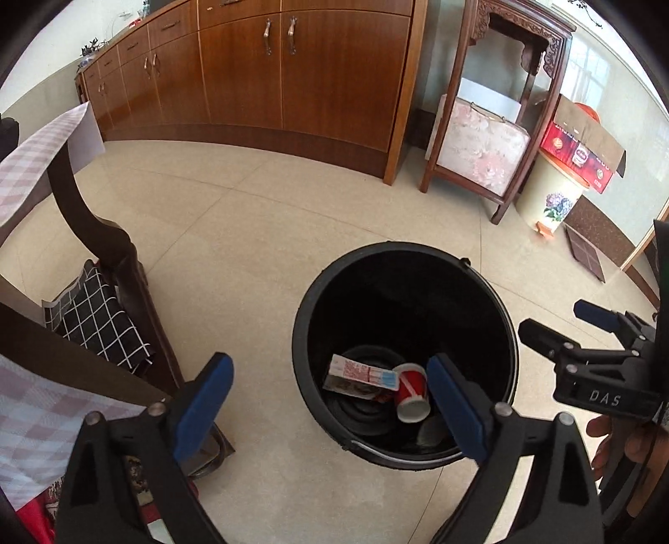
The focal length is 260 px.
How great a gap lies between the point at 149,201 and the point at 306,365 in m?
0.881

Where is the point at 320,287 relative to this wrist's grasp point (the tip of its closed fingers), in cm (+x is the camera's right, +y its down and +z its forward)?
(-0.7, -3.3, 12.4)

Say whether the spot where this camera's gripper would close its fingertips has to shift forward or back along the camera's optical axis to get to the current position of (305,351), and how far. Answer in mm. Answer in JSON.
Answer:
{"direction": "forward", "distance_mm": 87}

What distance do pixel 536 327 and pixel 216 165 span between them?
1019 millimetres

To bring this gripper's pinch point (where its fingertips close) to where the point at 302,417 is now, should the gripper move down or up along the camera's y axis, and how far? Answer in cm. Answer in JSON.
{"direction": "down", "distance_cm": 19.1}

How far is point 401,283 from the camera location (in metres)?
0.331

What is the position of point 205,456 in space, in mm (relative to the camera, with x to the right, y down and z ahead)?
(-145, 204, 230)

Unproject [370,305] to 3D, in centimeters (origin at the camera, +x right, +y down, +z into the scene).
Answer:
(6.2, 2.9, 36.5)

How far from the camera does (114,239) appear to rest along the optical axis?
1.331 ft

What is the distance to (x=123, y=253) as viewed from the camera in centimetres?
44.6

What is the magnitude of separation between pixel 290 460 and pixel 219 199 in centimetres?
71.3

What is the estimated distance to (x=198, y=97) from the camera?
29.64 inches

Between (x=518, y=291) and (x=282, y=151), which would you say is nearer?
(x=518, y=291)

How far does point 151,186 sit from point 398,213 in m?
0.915

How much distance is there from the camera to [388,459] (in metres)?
0.163

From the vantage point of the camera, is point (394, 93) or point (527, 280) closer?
point (394, 93)

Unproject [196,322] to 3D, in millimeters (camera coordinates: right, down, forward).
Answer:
(-273, 78, 483)

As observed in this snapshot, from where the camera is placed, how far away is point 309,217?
2.202 ft

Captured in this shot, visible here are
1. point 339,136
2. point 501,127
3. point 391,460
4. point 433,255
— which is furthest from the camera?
point 339,136

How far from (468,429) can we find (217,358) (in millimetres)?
101

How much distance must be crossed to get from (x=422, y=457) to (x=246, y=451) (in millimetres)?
319

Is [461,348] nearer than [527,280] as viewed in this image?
Yes

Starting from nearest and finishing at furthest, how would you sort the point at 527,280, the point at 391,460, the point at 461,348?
the point at 391,460
the point at 461,348
the point at 527,280

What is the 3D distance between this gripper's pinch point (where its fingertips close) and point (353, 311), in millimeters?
229

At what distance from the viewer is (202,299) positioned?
0.514 m

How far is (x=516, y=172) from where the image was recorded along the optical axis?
1.849ft

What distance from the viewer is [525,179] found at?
2.530ft
